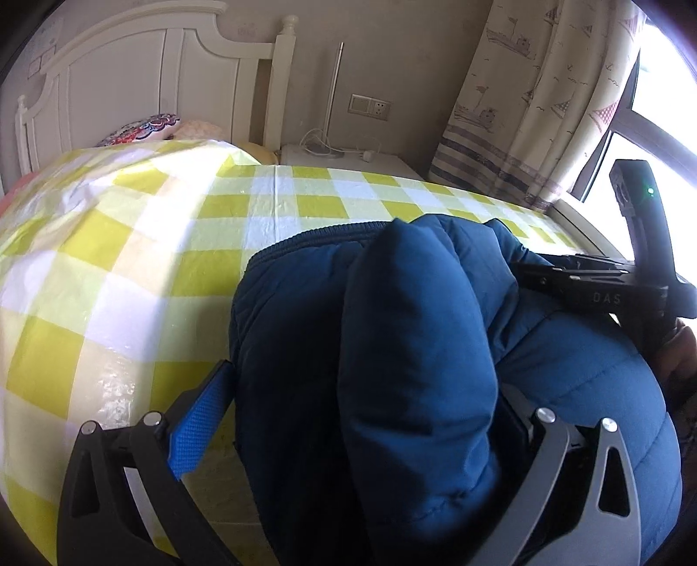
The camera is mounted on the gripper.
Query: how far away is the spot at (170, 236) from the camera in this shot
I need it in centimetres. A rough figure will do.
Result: Looks like 21 cm.
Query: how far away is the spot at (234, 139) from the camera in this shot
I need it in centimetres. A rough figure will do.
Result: Looks like 87 cm.
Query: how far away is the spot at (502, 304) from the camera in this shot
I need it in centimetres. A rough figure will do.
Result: Looks like 14 cm.
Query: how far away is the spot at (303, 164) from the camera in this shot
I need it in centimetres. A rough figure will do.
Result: Looks like 81 cm.
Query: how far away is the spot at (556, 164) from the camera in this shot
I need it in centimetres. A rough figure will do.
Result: Looks like 48 cm.
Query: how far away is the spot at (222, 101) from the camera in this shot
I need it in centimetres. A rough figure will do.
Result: Looks like 75 cm.
